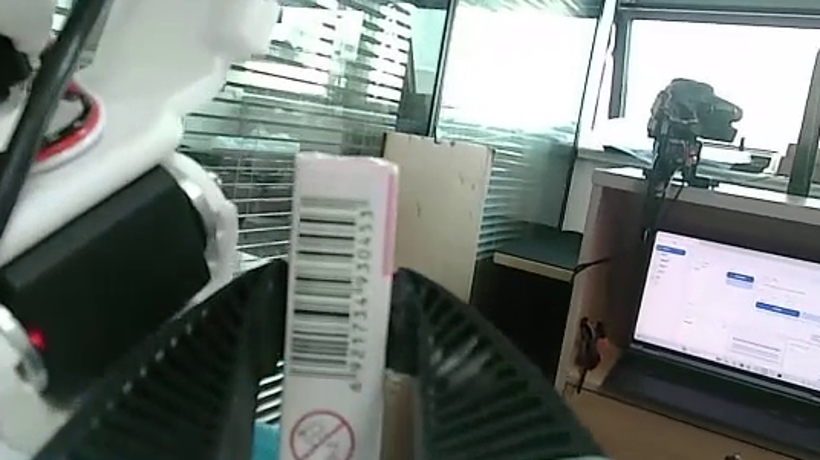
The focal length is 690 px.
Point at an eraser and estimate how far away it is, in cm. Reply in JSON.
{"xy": [343, 228], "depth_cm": 12.0}
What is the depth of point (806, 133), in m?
1.28
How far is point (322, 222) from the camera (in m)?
0.12
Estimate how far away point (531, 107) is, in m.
1.63
